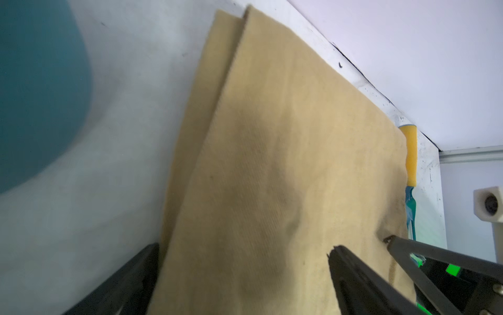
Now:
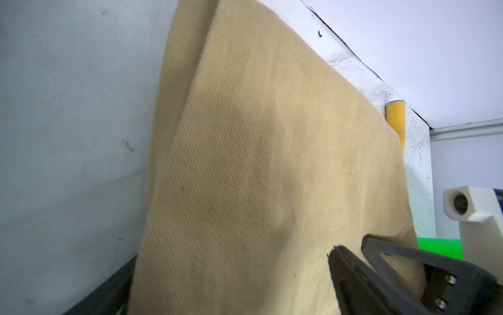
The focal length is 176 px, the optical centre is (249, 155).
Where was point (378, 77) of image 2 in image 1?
[390, 102]
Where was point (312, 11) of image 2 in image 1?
[334, 46]
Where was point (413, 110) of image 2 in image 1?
[423, 133]
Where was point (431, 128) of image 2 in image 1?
[440, 151]
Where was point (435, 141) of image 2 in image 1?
[444, 163]
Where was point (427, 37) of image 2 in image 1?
[437, 71]
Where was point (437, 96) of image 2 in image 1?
[446, 121]
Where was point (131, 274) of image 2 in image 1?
on the gripper
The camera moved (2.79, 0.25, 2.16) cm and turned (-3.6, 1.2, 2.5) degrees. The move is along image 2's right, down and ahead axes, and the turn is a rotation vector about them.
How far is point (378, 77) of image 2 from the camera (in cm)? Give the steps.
Same point in image 1: (390, 102)
Lens distortion: small, but non-square pixels can throw off triangulation
Depth ≈ 30.3 cm
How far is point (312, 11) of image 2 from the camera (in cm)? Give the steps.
Same point in image 1: (334, 46)
Lens distortion: small, but non-square pixels can throw off triangulation
Depth ≈ 20.5 cm
